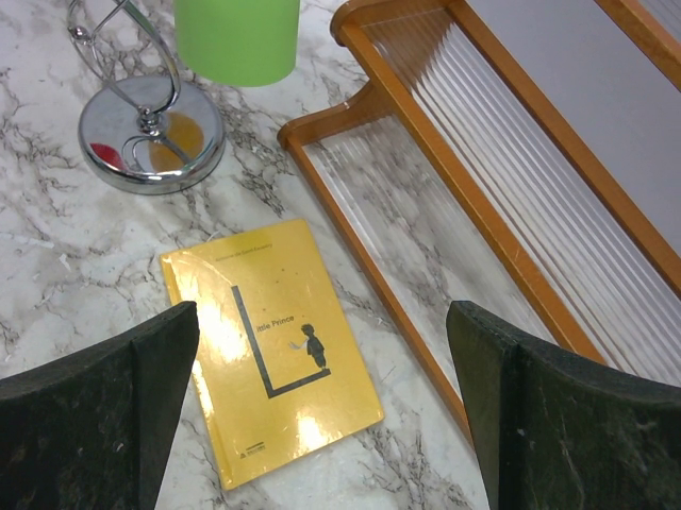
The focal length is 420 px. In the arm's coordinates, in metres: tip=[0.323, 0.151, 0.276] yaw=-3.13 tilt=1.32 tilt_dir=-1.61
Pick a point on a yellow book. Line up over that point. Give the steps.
Yellow book: pixel (284, 387)
Going straight down, the gripper lands at: (271, 392)
Offset right in the picture ~ 0.011 m
Offset up in the picture ~ 0.005 m
Picture right, in the arm's axes = (cos(yaw), sin(yaw)) = (cos(-3.13), sin(-3.13)) = (-1.000, -0.012)
Picture up, in the arm's axes = (-sin(yaw), cos(yaw)) = (0.012, -1.000)
Move = offset right * picture right + offset up * picture up = 0.011 * (-1.000, -0.012) + 0.005 * (0.012, -1.000) = (-0.011, -0.005) m
New position = tip + move = (0.323, 0.151) + (-0.011, -0.005) = (0.312, 0.146) m
Distance to move = sqrt((-0.011)**2 + (-0.005)**2) = 0.012 m
Lined up already (within 0.02 m)? 0.012 < 0.02, so yes
